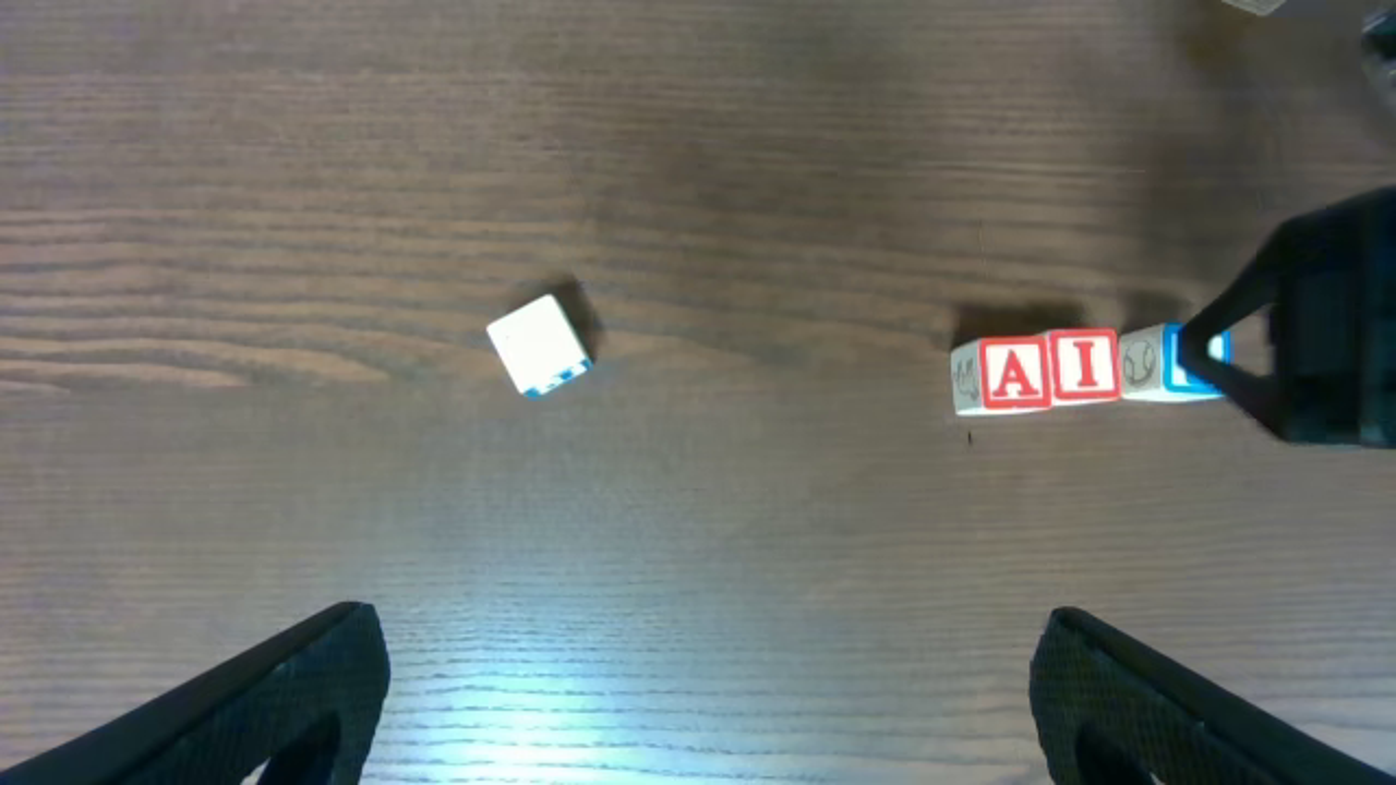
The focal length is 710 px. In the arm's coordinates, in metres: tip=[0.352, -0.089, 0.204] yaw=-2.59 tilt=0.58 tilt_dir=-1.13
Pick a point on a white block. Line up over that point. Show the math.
White block: at (1161, 382)
Where the gripper would land: (666, 531)
Gap right in the picture ≈ 0.199 m
Gap up in the picture ≈ 0.063 m
Picture right, in the arm's axes = (cos(yaw), sin(yaw)) = (cos(-2.59), sin(-2.59)) = (-0.852, -0.524)
Picture up, in the arm's axes = (-sin(yaw), cos(yaw)) = (0.524, -0.852)
Move = gap right × picture right + gap up × picture up = 0.199 × (-0.852, -0.524) + 0.063 × (0.524, -0.852) = (-0.137, -0.158) m
Target = tip + move = (0.352, -0.089) + (-0.137, -0.158) = (0.215, -0.247) m
Distance to move = √((-0.137)² + (-0.158)²) = 0.209 m
Lined up to begin with (within 0.02 m)? 0.209 ≥ 0.02, so no
